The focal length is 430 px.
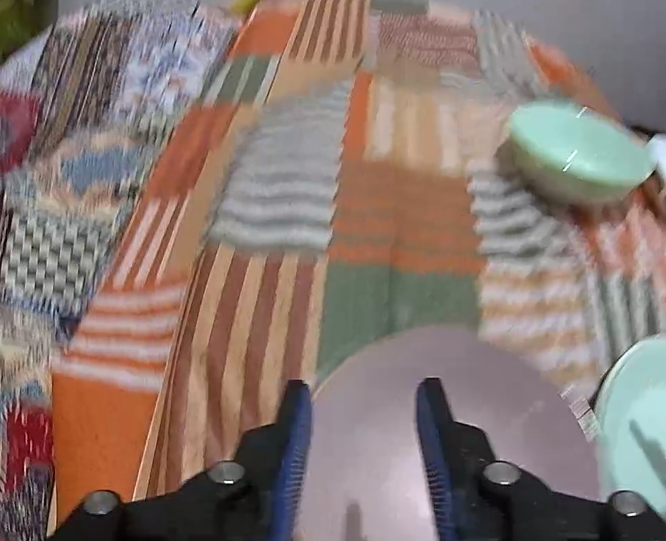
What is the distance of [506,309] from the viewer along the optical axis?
281 mm

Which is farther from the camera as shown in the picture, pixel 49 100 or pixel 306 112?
pixel 49 100

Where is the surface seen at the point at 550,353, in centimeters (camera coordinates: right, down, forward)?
(14.6, 5.6, 25.9)

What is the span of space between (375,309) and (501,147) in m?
0.235

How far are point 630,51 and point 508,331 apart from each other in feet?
6.515

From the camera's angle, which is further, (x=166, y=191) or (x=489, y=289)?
(x=166, y=191)

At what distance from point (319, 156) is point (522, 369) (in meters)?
0.244

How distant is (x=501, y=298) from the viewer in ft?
0.939

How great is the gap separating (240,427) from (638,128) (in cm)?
246.0

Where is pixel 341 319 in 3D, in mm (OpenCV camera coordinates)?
(5, 31, 271)

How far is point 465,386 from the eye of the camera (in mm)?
220

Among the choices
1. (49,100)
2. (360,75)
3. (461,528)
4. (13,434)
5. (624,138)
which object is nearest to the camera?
(461,528)

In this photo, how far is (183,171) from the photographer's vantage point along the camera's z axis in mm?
437

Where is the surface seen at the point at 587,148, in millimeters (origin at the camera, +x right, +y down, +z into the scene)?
(260, -129, 374)

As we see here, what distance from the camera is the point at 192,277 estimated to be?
306 millimetres

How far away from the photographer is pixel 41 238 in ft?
1.406

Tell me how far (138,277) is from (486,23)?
2.447 feet

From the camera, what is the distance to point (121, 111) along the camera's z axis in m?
0.639

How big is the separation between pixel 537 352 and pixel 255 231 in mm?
217

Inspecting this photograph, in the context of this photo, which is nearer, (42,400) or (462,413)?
(462,413)

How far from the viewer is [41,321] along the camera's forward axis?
412mm

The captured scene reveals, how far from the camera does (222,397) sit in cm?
22.7

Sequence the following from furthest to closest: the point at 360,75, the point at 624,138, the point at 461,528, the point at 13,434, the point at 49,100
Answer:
the point at 49,100, the point at 360,75, the point at 624,138, the point at 13,434, the point at 461,528
